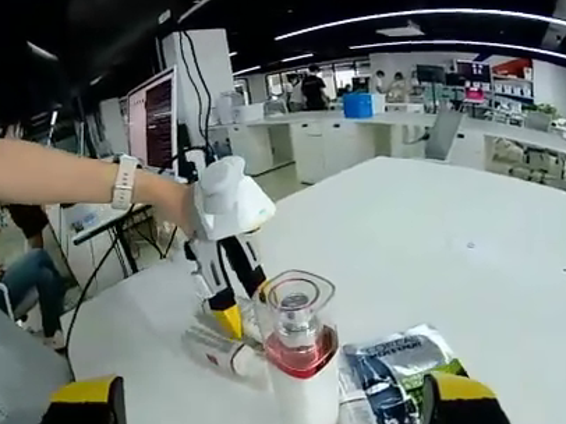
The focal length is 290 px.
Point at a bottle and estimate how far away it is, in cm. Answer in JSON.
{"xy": [300, 338], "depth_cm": 15.6}
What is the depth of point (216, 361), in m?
0.305
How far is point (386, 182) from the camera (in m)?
0.791
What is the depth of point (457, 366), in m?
0.247
